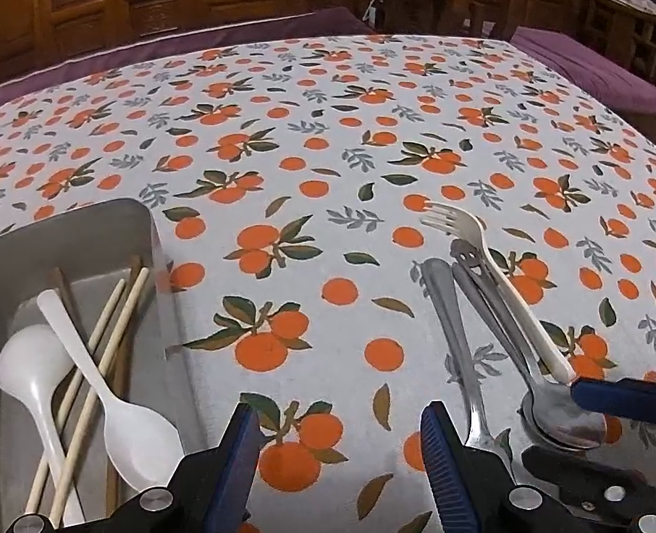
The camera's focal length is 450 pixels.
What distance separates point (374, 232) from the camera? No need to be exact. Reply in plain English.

Depth: 12 inches.

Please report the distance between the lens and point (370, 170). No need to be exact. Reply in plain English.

It's about 14 inches away.

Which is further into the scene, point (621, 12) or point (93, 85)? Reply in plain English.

That's point (621, 12).

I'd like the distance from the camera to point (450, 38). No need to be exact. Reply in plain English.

Roughly 26 inches.

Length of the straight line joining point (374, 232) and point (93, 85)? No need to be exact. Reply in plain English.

Close to 19 inches.

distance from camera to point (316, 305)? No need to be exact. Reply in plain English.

It's about 10 inches away.

